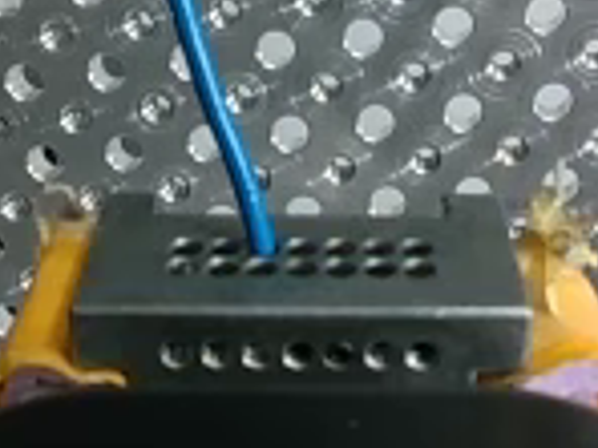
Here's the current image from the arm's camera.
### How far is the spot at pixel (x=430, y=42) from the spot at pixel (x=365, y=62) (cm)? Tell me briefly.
Estimated: 1.5 cm.

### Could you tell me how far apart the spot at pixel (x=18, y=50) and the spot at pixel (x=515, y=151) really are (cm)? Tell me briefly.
Just about 11.8 cm.

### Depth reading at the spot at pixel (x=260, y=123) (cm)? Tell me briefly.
Approximately 28.2 cm.

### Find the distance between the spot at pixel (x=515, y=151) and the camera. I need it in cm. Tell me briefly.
Maybe 28.0 cm.

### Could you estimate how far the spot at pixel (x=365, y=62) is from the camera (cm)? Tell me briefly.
27.3 cm from the camera.

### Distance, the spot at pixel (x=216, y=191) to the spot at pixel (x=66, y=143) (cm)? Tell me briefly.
That's roughly 3.8 cm.

